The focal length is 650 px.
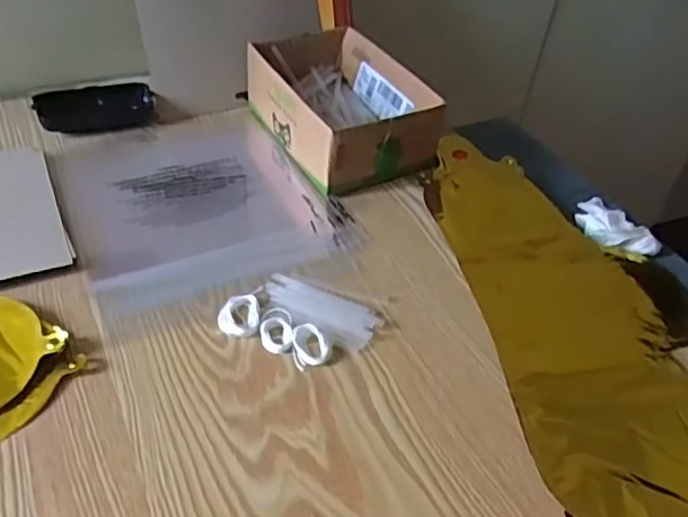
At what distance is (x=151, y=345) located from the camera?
45.8 centimetres

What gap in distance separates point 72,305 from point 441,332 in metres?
0.275

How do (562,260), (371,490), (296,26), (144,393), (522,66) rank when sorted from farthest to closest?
1. (522,66)
2. (296,26)
3. (562,260)
4. (144,393)
5. (371,490)

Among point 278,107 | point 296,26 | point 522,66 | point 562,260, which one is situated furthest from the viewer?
point 522,66

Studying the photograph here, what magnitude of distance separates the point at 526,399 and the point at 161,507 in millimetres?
244

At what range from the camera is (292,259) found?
53.7 cm

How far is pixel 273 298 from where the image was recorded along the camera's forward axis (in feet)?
1.611

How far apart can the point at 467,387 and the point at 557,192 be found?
318mm

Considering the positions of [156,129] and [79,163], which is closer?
[79,163]

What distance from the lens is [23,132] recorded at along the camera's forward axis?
0.650 metres

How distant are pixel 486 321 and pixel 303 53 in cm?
37.3

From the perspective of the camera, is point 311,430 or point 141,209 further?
point 141,209

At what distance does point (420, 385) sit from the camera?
0.448m

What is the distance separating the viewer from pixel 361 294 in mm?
511

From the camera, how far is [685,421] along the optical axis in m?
0.434

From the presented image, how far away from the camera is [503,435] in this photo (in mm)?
421

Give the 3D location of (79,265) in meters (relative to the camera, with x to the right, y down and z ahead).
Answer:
(-0.210, 0.006, 0.512)

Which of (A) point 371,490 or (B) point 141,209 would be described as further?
(B) point 141,209

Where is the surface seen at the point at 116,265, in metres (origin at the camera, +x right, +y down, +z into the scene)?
(-0.182, 0.006, 0.516)

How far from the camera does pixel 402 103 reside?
0.658m

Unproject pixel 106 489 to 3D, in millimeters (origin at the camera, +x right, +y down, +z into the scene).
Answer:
(-139, 135, 377)

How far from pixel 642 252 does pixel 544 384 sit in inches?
8.50

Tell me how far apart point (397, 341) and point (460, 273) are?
92 mm
